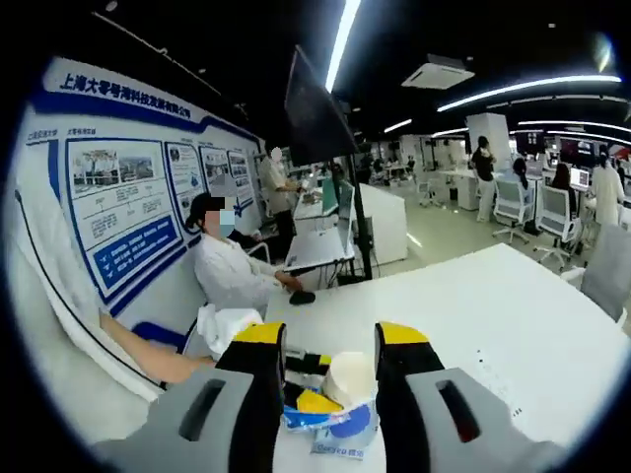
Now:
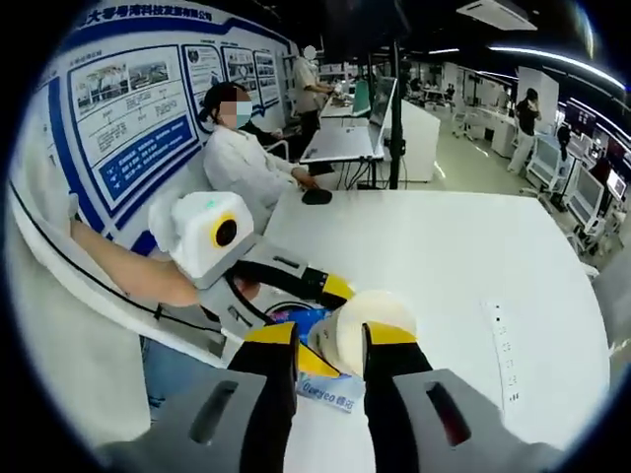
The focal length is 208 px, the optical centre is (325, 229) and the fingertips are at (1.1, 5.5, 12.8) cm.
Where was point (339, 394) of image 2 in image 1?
[350, 448]
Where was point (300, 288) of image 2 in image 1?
[302, 367]
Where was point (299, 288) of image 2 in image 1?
[301, 367]
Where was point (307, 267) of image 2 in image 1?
[305, 353]
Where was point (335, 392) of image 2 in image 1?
[346, 447]
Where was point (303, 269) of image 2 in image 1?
[303, 354]
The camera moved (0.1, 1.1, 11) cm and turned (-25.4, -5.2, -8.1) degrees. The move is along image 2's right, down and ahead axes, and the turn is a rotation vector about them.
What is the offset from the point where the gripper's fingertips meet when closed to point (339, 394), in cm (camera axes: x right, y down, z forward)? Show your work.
Match in image 1: (350, 448)
Lens distortion: too large to triangulate
Estimated depth: about 25.9 cm
Right of the camera: about 2.4 cm
Down from the camera: about 26.8 cm
From the fingertips = (right, down, depth) - fingertips = (2.4, 26.8, 25.9) - (1.1, 5.5, 12.8) = (1.3, 21.3, 13.1) cm
Between the fingers? no
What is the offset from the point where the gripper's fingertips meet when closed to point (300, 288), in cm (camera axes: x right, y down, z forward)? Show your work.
Match in image 1: (302, 367)
Lens distortion: too large to triangulate
Estimated depth: about 18.4 cm
Right of the camera = (x - centre x) * depth / focal length = (300 - 325) * 18.4 / 208 = -2.2 cm
Down from the camera = (y - centre y) * depth / focal length = (288 - 229) * 18.4 / 208 = 5.2 cm
From the fingertips = (right, down, depth) - fingertips = (-2.2, 5.2, 18.4) - (1.1, 5.5, 12.8) = (-3.3, -0.3, 5.6) cm
Between the fingers? no
